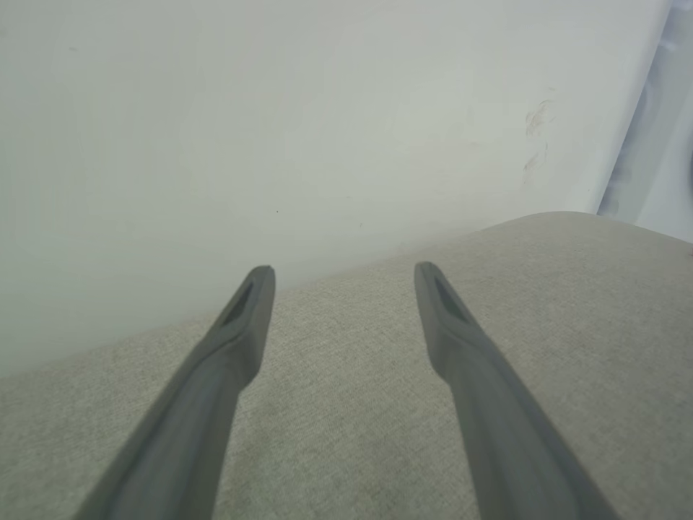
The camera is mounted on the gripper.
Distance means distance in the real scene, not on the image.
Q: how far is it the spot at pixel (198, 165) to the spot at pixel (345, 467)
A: Just about 30.5 cm.
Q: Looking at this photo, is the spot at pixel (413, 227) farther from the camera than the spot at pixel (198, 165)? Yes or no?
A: yes
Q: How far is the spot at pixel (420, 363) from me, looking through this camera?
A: 20.9 cm from the camera.
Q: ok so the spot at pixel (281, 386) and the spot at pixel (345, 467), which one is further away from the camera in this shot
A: the spot at pixel (281, 386)
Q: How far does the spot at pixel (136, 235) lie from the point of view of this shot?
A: Maybe 34.5 cm.
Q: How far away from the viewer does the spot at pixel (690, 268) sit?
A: I'd say 33.0 cm.
